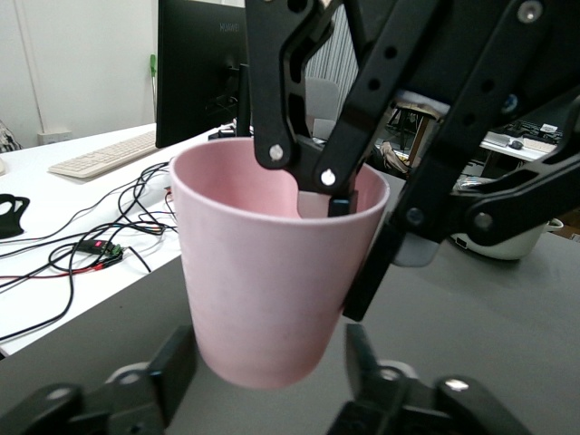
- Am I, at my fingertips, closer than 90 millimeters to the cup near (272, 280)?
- yep
